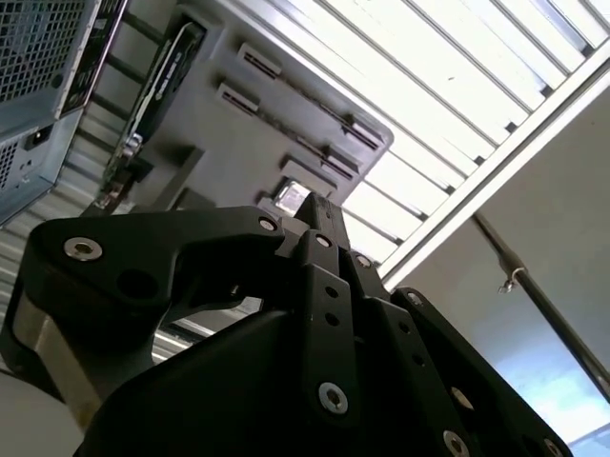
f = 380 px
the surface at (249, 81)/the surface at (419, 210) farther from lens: surface at (419, 210)
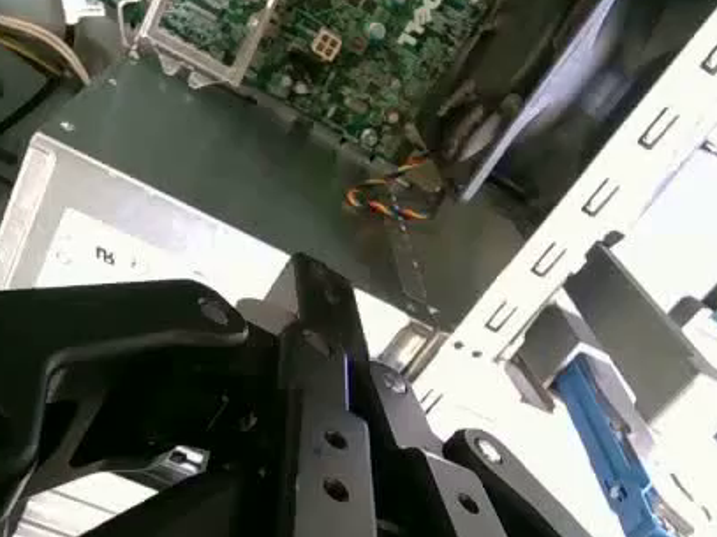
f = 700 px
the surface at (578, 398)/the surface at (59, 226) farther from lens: surface at (578, 398)
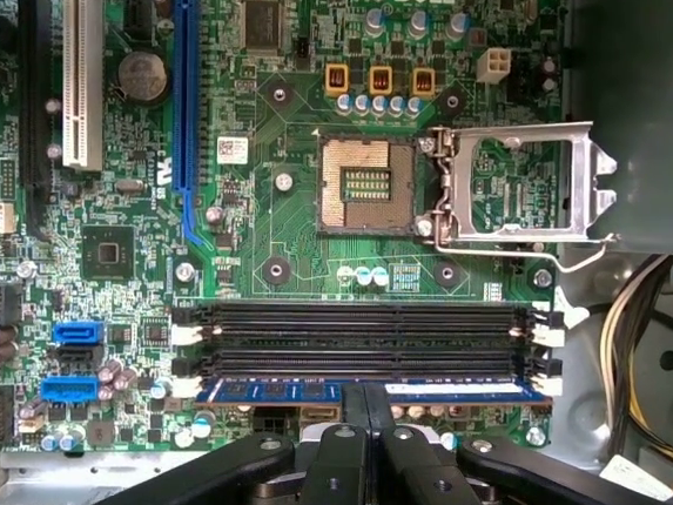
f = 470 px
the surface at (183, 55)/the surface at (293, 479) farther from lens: surface at (183, 55)
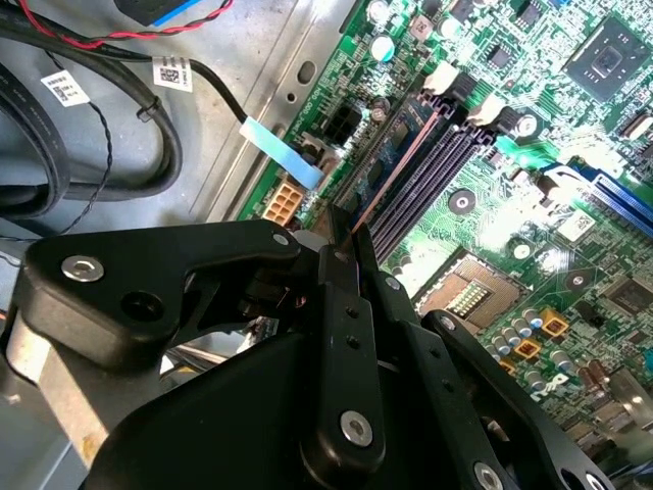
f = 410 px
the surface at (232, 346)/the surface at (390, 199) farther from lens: surface at (232, 346)
